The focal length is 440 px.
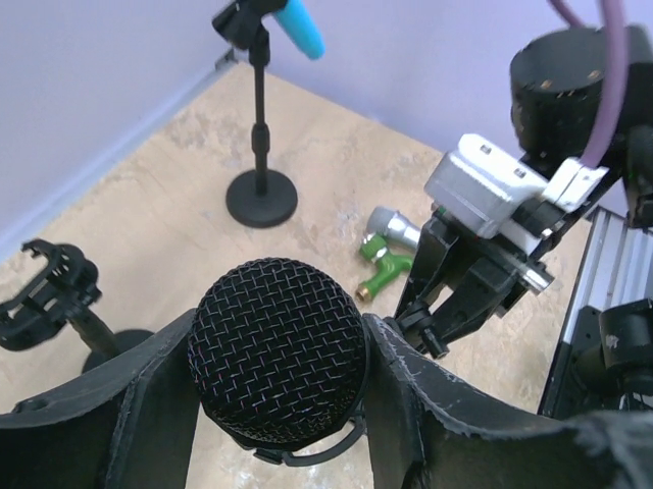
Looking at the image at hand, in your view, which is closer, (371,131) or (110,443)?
(110,443)

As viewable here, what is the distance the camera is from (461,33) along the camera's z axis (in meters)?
0.656

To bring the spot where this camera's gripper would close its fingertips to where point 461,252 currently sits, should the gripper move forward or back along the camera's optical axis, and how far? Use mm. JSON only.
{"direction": "forward", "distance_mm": 118}

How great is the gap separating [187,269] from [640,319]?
54.3 cm

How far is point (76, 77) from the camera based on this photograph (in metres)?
0.587

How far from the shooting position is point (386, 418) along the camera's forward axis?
100mm

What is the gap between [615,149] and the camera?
263 millimetres

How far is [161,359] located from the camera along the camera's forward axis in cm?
9.7

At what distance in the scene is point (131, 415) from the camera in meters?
0.078

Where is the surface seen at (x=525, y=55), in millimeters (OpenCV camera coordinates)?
(115, -109, 257)

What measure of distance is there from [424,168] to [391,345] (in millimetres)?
686

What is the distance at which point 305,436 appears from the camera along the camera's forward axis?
108mm

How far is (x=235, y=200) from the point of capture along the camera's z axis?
66.0 cm

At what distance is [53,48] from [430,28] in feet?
1.727

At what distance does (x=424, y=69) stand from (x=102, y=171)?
54.5cm

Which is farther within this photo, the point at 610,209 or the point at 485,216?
the point at 610,209

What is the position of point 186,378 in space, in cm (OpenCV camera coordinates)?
(-3.7, 3.6, 11.4)

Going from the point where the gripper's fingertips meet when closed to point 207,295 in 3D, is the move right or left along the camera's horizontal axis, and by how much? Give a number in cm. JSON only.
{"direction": "left", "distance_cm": 1.8}

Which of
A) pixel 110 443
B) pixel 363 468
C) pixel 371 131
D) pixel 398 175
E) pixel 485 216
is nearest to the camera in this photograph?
pixel 110 443

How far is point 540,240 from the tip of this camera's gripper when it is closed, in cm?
16.6

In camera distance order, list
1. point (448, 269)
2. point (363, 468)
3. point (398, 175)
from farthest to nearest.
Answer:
point (398, 175) > point (363, 468) > point (448, 269)

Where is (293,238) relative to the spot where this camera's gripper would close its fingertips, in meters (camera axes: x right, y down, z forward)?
(-0.035, -0.034, 0.503)

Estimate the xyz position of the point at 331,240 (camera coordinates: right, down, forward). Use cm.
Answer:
(0.6, -0.5, 65.7)

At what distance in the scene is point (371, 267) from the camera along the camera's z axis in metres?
0.640

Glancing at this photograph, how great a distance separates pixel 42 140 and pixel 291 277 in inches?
24.39

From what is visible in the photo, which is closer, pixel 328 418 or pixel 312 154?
pixel 328 418

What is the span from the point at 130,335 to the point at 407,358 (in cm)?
51.1
